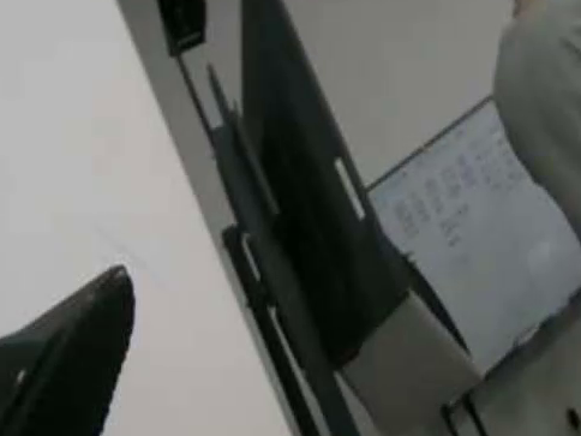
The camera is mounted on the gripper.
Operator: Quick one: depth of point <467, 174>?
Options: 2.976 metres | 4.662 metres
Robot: 2.976 metres
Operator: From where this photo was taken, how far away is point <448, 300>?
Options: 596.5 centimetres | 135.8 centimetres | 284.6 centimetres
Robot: 284.6 centimetres
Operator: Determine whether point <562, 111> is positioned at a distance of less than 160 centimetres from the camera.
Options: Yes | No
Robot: Yes
